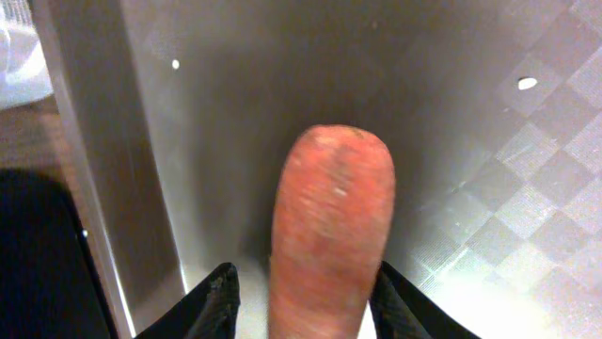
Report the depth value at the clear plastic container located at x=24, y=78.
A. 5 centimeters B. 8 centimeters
B
